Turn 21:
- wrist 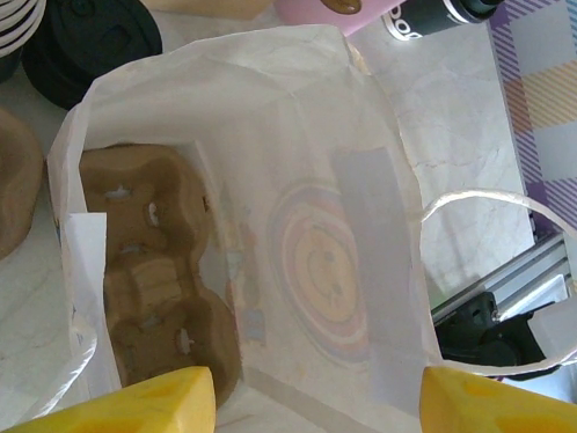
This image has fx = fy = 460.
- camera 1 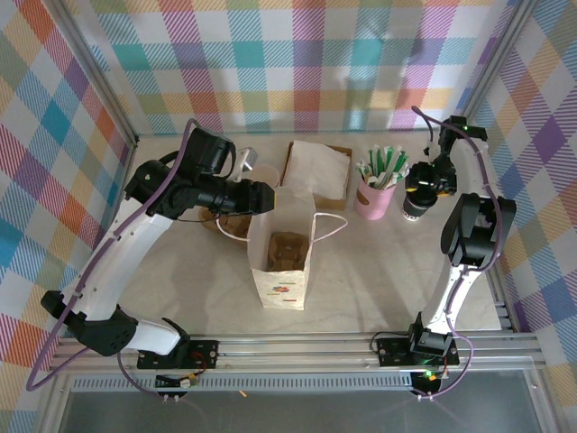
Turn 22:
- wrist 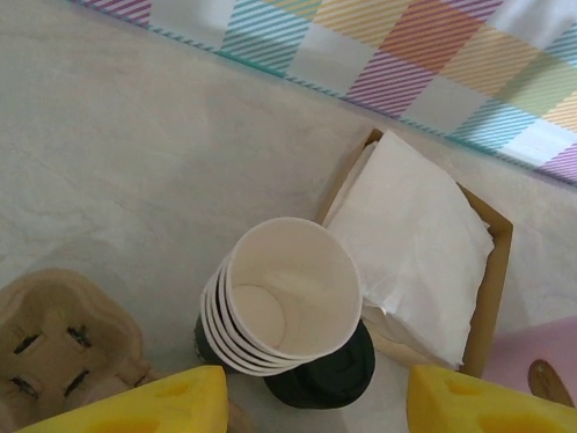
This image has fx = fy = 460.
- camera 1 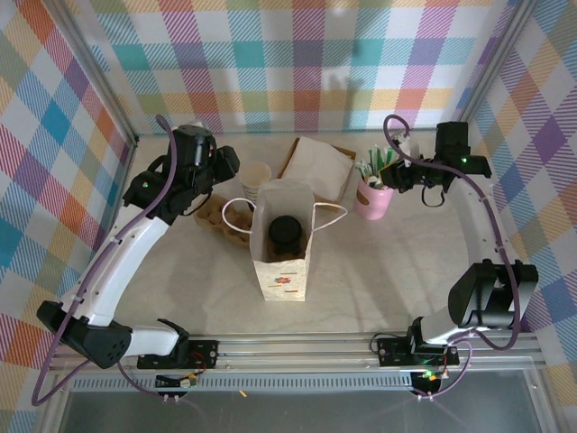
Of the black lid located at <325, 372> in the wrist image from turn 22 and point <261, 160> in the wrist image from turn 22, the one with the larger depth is point <261, 160> in the wrist image from turn 22.
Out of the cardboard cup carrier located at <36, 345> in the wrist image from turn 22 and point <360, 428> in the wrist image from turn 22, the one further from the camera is point <360, 428> in the wrist image from turn 22.
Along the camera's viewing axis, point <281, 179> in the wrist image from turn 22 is 518 mm out.
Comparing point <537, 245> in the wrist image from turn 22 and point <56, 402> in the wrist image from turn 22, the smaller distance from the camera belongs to point <56, 402> in the wrist image from turn 22.
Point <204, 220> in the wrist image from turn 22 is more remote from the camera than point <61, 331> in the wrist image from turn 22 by 114 mm.
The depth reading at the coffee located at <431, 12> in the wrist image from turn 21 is 493 mm.
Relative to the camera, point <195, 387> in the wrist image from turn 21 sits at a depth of 81 mm.
